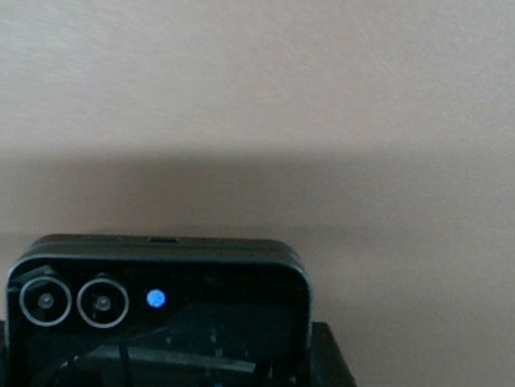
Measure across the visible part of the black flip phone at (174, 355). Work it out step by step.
True size ≈ 7.0 cm
Opposite edges: (8, 355), (306, 355)
Size in pixels = 306 - 8 = 298 px
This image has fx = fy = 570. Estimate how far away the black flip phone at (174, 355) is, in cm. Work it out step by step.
Depth = focal length * true size / size in pixels = 570 * 7.0 / 298 = 13.4 cm
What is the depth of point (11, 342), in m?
0.133
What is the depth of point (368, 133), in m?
0.179
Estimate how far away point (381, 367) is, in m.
0.183
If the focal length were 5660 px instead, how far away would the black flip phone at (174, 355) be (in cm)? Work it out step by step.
Depth = focal length * true size / size in pixels = 5660 * 7.0 / 298 = 133.0 cm
